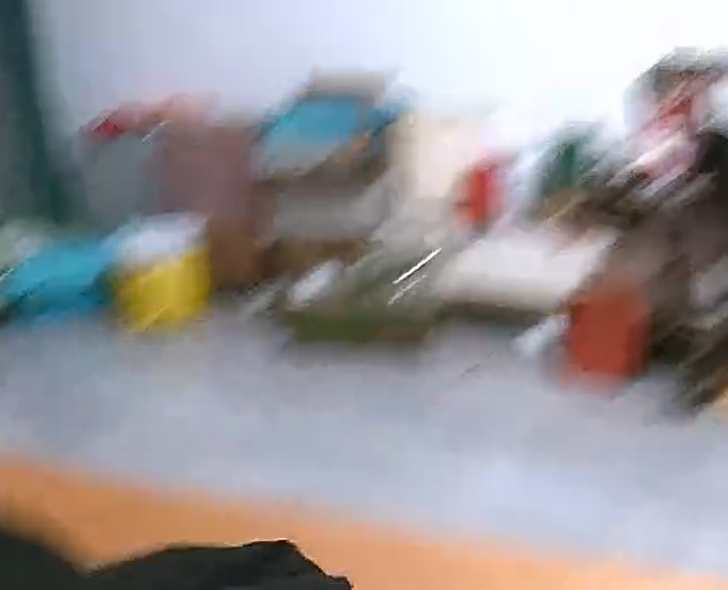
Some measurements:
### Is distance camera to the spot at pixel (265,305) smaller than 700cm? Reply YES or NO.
YES.

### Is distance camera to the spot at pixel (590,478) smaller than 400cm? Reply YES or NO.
YES.

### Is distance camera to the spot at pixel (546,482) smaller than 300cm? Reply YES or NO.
YES.

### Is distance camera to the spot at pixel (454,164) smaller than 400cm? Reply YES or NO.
YES.

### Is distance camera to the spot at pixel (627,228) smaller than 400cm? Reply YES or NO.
YES.

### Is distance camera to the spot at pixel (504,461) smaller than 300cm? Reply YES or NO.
YES.

